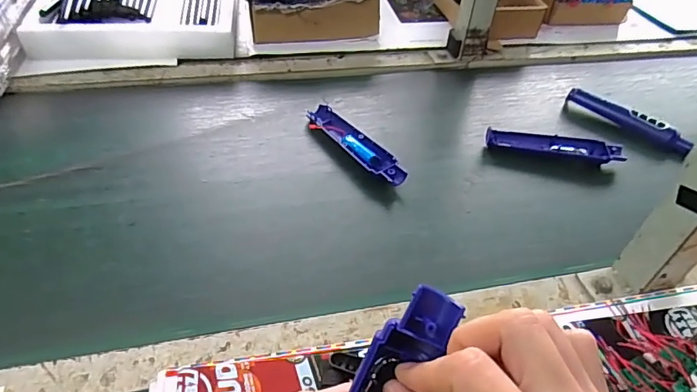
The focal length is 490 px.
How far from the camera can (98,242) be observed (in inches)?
18.85

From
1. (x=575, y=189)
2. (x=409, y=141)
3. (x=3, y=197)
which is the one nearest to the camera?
(x=3, y=197)

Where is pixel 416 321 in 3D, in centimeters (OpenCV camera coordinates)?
(3.2, 5.9, 23.1)

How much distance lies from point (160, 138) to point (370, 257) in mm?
312

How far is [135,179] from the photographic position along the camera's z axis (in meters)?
0.551

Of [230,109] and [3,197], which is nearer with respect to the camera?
[3,197]

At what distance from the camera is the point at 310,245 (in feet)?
1.639

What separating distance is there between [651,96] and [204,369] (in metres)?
0.792

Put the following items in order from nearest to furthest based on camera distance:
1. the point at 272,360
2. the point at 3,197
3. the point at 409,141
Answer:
the point at 272,360 → the point at 3,197 → the point at 409,141

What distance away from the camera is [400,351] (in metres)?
0.237

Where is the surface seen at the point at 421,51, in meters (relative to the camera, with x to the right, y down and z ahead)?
(0.123, -0.243, 0.805)

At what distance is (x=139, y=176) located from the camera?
0.555 m

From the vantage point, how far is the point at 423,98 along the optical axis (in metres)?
0.724

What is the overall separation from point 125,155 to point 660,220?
0.565 metres

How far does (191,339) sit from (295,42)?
1.674ft

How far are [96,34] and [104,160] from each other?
0.246 meters

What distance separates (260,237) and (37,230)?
21.7cm

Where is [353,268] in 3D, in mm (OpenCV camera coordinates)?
(5, 72, 483)

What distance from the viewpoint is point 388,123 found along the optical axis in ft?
2.188

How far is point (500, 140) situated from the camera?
2.097 ft

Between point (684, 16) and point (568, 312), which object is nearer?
point (568, 312)

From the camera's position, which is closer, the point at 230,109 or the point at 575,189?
the point at 575,189

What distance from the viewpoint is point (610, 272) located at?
1.608 feet
